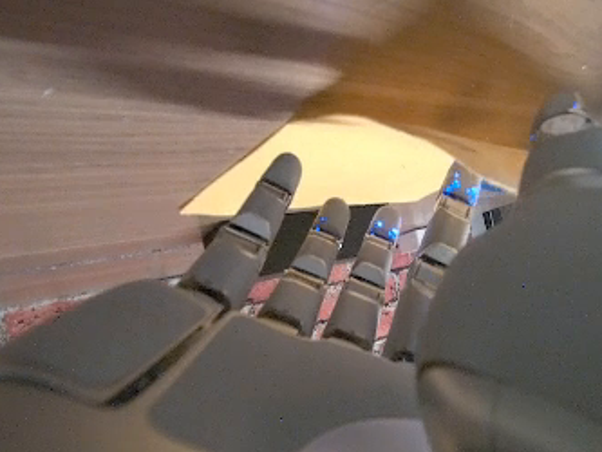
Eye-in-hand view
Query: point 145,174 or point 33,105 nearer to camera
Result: point 33,105
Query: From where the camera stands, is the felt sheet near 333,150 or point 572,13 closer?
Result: point 572,13
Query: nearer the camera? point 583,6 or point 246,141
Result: point 583,6
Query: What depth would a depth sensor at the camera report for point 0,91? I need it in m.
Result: 0.149
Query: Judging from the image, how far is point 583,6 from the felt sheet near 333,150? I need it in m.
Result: 0.152
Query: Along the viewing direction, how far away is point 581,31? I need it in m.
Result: 0.166
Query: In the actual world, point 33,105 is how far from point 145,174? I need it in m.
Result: 0.084
